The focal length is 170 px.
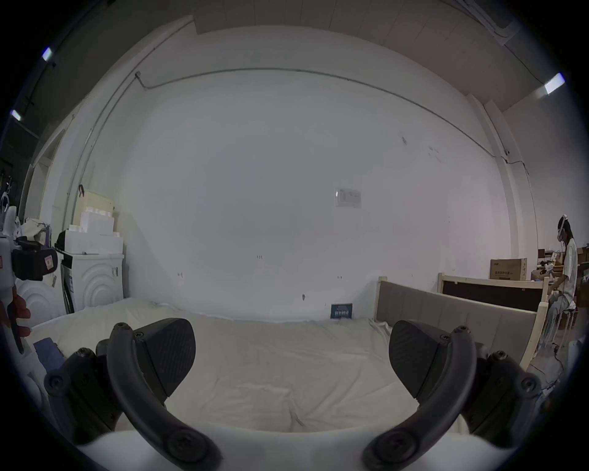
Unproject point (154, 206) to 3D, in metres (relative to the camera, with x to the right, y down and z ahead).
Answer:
(-1.219, -0.250, 1.179)

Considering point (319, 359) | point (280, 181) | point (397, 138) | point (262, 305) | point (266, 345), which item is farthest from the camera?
point (397, 138)

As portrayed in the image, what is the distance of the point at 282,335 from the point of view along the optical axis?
0.884m

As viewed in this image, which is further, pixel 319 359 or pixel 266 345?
pixel 266 345

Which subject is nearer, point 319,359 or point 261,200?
point 319,359

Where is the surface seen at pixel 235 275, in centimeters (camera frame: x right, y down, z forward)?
(-42.7, 29.1, 119.6)

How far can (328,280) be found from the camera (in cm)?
126.1

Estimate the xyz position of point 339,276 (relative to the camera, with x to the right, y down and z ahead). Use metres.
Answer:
(0.340, 0.307, 1.272)

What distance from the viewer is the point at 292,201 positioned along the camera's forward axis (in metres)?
1.295

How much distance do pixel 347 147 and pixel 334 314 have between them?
1.422 meters

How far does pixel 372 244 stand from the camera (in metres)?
1.326

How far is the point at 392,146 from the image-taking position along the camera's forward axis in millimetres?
1465

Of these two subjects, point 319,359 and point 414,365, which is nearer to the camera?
point 414,365

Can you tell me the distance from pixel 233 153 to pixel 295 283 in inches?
45.60

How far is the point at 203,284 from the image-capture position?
116.1 centimetres

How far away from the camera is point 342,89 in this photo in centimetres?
150.5

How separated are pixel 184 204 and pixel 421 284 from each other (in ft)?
7.316

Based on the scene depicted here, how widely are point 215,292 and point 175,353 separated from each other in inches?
50.44

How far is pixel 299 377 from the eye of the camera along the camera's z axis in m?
0.519

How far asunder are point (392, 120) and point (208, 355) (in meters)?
2.574

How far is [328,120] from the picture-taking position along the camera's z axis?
1417 millimetres

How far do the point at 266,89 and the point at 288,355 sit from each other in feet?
7.353

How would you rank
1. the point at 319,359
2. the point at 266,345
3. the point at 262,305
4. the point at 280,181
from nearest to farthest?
1. the point at 319,359
2. the point at 266,345
3. the point at 262,305
4. the point at 280,181
